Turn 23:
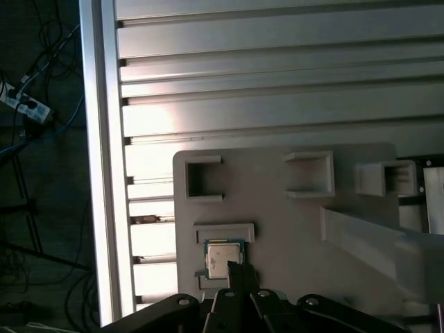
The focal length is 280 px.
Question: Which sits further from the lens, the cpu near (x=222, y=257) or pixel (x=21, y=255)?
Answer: pixel (x=21, y=255)

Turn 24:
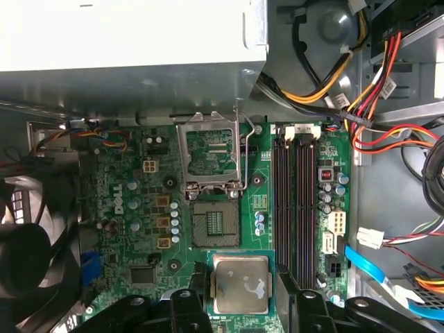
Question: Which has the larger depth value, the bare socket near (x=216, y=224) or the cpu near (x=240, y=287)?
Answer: the bare socket

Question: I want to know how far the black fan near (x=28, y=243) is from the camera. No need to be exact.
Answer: about 0.14 m

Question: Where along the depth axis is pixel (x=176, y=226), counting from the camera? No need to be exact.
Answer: about 0.24 m

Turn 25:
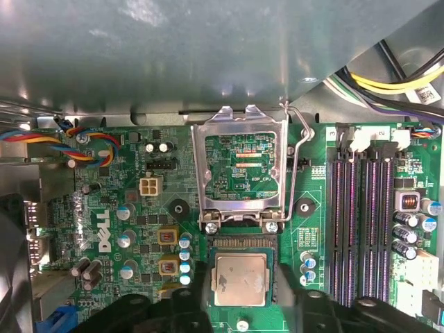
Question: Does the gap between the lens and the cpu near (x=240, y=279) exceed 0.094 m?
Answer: yes

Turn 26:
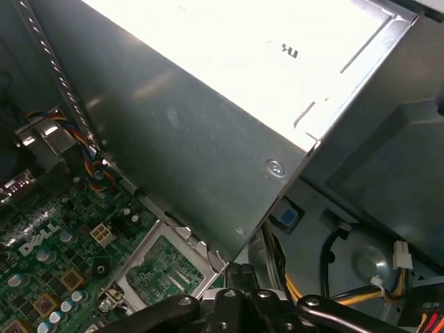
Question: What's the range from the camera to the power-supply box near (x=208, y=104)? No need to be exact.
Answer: about 0.08 m

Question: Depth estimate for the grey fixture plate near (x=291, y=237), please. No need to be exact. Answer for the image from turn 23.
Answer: about 0.27 m

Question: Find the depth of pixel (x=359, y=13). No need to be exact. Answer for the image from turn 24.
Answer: about 0.22 m

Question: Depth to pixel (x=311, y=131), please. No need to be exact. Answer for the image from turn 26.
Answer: about 0.07 m

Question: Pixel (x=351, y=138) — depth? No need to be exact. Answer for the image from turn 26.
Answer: about 0.18 m

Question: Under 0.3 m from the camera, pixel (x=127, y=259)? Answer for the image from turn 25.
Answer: yes

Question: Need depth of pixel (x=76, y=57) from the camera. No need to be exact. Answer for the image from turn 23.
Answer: about 1.11 m

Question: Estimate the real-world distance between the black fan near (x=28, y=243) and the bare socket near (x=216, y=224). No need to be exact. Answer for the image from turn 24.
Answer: about 0.14 m

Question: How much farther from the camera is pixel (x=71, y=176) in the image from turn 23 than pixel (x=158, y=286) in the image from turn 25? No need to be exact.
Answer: 0.94 m

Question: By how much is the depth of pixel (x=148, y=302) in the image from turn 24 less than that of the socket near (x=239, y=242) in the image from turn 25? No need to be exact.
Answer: 0.06 m

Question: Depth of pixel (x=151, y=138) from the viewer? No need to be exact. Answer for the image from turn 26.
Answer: about 0.13 m

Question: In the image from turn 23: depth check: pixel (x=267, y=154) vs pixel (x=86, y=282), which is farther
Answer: pixel (x=86, y=282)

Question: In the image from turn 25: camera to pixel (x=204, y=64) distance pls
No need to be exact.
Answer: about 0.07 m

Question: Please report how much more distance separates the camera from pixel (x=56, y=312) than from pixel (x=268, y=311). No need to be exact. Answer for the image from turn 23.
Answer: about 1.02 m

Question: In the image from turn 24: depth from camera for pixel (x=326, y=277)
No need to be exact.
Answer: about 0.24 m

